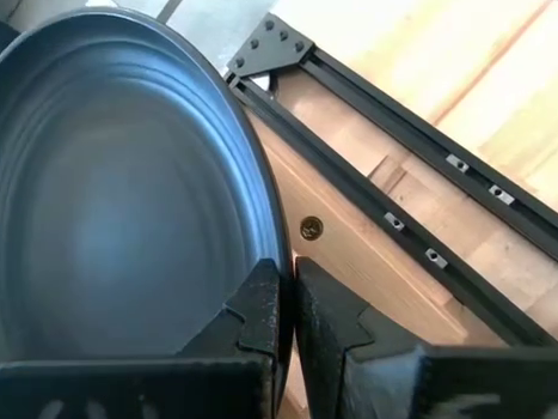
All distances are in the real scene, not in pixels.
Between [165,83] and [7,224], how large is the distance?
0.120m

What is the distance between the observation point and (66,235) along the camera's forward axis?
0.575ft

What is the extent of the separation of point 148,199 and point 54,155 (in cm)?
6.5

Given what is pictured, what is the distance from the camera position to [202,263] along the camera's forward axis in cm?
14.0

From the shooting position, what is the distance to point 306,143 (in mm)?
329

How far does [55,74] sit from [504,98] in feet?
0.931

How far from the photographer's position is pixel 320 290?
0.276 ft

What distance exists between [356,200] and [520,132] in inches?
4.62

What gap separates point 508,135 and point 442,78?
6.4 centimetres

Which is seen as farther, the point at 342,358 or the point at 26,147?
the point at 26,147

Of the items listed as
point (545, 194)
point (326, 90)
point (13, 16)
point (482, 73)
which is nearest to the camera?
point (545, 194)

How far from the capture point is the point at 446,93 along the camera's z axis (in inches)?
11.75

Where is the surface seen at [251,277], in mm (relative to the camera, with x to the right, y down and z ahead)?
(-7, 16, 90)

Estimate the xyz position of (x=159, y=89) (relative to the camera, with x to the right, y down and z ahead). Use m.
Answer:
(-0.046, -0.046, 0.146)

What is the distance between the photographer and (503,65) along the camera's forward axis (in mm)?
287

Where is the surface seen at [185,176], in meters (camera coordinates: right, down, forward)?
(-0.035, -0.012, 0.144)

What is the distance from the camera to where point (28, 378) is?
33 millimetres

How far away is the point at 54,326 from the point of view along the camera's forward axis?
17.4cm

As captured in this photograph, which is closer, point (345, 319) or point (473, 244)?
point (345, 319)

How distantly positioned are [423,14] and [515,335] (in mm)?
243

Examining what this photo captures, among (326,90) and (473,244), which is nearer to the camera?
(473,244)

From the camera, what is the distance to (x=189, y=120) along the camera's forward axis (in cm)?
14.0

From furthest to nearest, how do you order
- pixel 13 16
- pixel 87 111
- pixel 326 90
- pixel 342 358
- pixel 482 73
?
pixel 13 16 → pixel 326 90 → pixel 482 73 → pixel 87 111 → pixel 342 358
